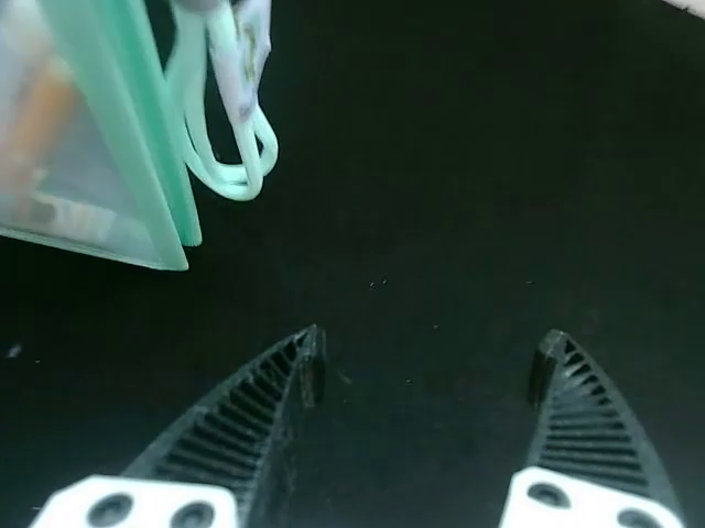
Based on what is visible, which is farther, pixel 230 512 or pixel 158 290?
pixel 158 290

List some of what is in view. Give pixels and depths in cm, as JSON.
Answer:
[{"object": "loop strap", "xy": [225, 142], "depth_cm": 26.8}]

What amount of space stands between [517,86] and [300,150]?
14.0 centimetres

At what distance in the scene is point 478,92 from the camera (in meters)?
0.300

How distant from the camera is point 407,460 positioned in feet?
0.784

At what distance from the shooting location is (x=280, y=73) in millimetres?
283

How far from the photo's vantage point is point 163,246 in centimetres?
19.9

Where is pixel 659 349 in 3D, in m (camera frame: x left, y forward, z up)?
(-0.163, 0.276, -0.047)

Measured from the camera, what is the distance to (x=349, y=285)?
25.8cm

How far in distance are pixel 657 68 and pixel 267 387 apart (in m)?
0.339

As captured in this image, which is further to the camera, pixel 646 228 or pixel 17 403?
pixel 646 228

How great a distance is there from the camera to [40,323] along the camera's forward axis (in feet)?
0.745

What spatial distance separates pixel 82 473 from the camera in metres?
0.215

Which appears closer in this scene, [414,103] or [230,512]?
[230,512]

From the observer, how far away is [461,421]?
0.248 metres

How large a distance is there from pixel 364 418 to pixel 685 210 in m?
0.230

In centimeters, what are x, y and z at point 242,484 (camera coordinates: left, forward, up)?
(2.0, 8.3, -3.7)

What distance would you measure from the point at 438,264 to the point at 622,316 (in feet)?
0.353
